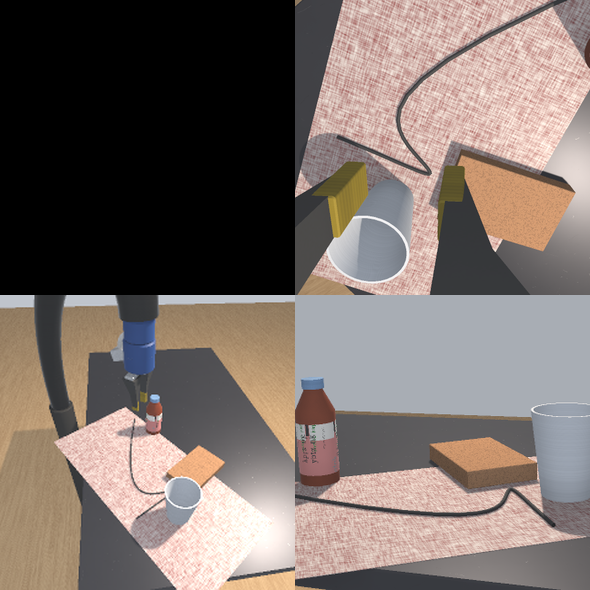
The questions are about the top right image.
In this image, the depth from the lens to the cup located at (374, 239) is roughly 37 centimeters.
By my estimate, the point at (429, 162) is 38 centimeters from the camera.
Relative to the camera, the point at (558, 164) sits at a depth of 37 centimeters.
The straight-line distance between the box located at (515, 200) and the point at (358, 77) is 26 centimeters.
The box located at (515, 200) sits 37 centimeters from the camera.
